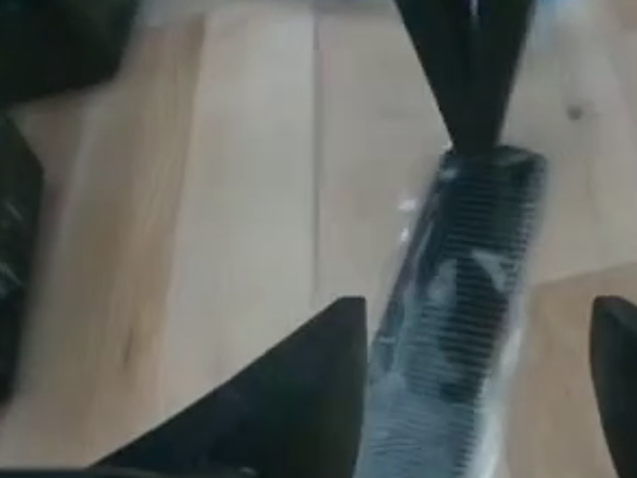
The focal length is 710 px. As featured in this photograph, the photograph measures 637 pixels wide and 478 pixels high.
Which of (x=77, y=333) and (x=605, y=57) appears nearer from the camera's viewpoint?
(x=605, y=57)

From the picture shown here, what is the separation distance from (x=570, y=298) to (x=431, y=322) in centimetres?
3.4

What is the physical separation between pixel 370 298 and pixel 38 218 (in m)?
0.123

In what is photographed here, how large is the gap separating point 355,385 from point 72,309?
0.154 metres

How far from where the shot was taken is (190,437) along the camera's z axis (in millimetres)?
66

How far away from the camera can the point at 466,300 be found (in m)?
0.173

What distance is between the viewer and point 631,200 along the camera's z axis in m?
0.168

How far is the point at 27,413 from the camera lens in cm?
21.0

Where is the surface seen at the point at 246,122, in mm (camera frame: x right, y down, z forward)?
(-23, -39, 239)

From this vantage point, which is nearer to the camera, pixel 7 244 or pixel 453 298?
pixel 453 298

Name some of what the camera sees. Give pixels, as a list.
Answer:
- clear-wrapped black comb (444, 353)

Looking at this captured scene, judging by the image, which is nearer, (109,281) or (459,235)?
(459,235)

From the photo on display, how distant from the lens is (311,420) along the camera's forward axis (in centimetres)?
7.1

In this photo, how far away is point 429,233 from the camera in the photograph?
18.7 cm

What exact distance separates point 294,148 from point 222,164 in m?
0.025

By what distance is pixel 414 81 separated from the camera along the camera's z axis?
219 millimetres

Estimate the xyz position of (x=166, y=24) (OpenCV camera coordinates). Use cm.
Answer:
(-6.0, -8.6, 28.9)

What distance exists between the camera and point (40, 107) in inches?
11.36
